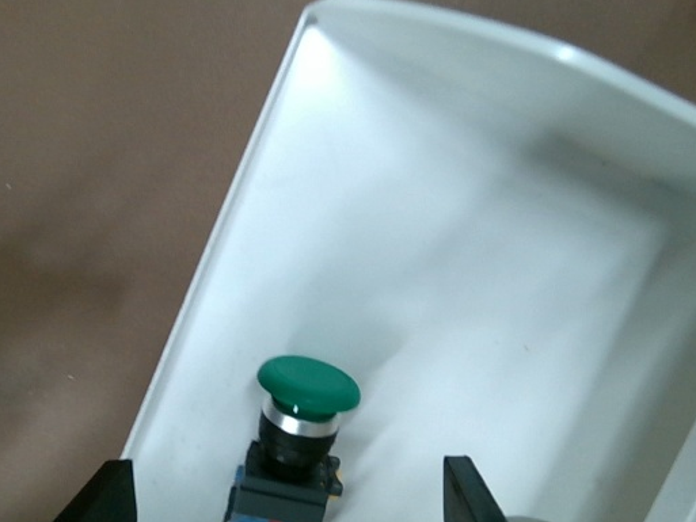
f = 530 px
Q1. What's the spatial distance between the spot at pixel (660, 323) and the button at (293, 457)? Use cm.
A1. ~16.2 cm

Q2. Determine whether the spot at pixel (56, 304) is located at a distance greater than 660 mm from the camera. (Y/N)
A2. N.

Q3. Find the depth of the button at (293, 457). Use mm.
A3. I'd say 197 mm.

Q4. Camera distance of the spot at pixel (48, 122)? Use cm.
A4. Roughly 26.5 cm from the viewpoint.

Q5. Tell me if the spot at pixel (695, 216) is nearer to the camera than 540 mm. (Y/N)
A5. Y.

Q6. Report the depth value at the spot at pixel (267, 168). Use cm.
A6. Depth: 21.2 cm.

